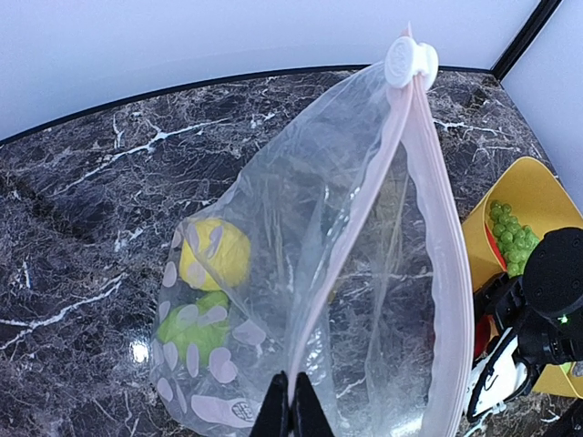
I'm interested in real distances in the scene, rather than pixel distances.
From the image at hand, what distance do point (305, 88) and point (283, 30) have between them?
104 mm

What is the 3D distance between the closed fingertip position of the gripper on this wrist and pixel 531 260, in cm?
17.5

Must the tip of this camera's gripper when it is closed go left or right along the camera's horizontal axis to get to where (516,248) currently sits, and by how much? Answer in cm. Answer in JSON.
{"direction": "right", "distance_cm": 33.2}

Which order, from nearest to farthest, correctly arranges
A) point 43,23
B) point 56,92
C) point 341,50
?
point 43,23
point 56,92
point 341,50

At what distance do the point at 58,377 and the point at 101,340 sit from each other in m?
0.082

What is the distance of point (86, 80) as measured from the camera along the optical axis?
39.5cm

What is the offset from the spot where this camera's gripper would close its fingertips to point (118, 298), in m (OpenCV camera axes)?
(-0.196, 0.038, 0.232)

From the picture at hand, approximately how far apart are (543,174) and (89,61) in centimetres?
68.4

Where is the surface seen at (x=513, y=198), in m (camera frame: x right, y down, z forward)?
(0.353, -0.033, 0.390)

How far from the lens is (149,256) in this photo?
0.348 meters

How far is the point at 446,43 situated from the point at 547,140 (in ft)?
1.111

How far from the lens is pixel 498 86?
57.8cm

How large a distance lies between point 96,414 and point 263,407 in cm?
33.7

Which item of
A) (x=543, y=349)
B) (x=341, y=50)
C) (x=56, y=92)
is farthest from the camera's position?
(x=341, y=50)

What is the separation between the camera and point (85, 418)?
26.1cm

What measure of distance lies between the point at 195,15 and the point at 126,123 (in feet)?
0.625

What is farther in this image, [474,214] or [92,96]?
[92,96]

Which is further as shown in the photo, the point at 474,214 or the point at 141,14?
the point at 141,14

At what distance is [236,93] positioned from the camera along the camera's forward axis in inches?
18.06

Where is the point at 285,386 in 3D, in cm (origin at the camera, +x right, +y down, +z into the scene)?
(0.1, 4.8, 8.1)

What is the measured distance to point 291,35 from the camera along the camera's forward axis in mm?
449

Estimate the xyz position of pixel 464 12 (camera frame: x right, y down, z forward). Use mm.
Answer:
(355, -408, 449)

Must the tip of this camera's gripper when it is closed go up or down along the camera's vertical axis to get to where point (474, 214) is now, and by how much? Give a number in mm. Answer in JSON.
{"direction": "up", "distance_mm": 60}

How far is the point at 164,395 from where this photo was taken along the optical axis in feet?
0.907

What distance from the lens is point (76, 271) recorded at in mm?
328

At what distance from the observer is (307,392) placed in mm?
76

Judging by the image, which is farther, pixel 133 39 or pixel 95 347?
pixel 133 39
